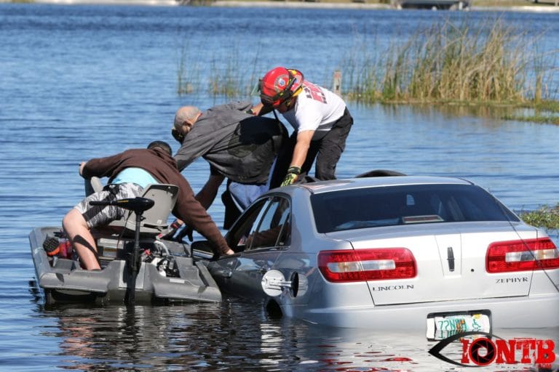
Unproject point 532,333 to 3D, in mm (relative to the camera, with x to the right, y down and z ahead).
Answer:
(1616, 942, 16250)

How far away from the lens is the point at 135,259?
18.8 m

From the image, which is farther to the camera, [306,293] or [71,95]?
[71,95]

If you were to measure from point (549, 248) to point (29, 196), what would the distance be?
18.2 m

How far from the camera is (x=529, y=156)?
4462 cm

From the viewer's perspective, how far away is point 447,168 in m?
41.1

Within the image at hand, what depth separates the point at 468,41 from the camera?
2325 inches

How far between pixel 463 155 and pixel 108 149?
6430mm

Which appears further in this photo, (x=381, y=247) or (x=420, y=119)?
(x=420, y=119)

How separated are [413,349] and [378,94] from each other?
159 ft

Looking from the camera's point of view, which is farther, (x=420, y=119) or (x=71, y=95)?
(x=71, y=95)

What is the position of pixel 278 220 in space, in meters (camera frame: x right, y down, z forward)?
(-0.01, 0.25, 18.48)

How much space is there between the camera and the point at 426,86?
61344 millimetres

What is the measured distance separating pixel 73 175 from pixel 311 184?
20.3 metres

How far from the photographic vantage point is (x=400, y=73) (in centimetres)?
6284

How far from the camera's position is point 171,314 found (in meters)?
19.6

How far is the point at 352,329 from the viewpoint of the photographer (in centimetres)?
1609

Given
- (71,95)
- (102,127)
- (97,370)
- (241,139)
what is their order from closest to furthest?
(97,370), (241,139), (102,127), (71,95)

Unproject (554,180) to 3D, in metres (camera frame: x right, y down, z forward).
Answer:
(4.08, -0.08, 37.78)

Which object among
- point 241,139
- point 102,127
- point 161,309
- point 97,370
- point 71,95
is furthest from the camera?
point 71,95

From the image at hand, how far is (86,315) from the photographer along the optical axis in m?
19.5

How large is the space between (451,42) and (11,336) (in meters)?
40.9

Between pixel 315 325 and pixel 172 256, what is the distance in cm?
436
